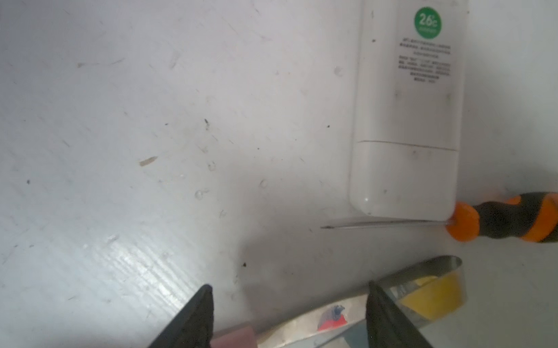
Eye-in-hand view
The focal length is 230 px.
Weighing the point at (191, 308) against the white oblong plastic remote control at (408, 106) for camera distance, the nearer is the point at (191, 308).
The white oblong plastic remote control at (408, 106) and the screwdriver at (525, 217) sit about 0.09 m from each other.
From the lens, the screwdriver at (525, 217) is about 0.12 m away.
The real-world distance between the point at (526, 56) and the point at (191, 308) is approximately 0.22 m.
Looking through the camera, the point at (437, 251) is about 0.13 m away.
